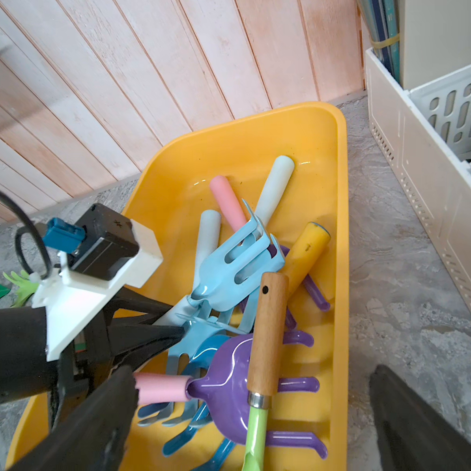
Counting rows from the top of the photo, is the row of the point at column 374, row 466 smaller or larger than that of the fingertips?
larger
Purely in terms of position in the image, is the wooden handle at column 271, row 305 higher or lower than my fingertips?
higher
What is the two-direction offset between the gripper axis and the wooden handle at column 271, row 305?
right 0.01m; down 0.05m
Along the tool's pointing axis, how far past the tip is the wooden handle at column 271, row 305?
0.09m
